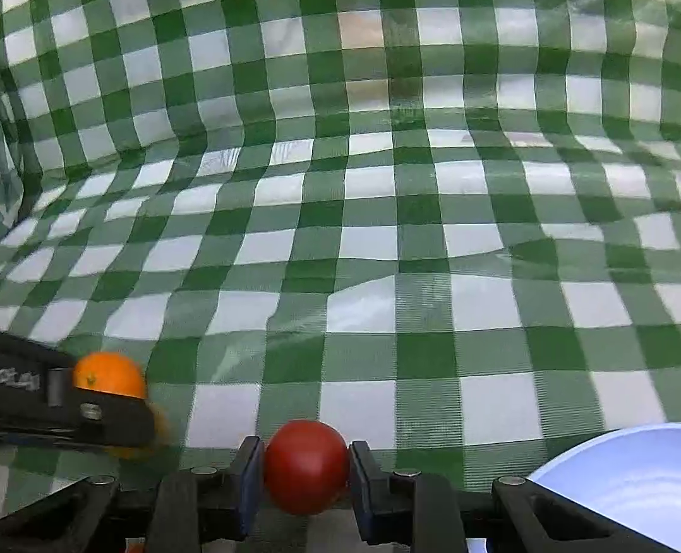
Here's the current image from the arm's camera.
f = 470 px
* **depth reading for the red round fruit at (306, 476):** 122 mm
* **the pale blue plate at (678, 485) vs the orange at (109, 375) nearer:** the pale blue plate
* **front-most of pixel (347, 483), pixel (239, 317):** pixel (347, 483)
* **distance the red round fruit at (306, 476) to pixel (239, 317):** 125 mm
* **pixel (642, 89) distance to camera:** 325 mm
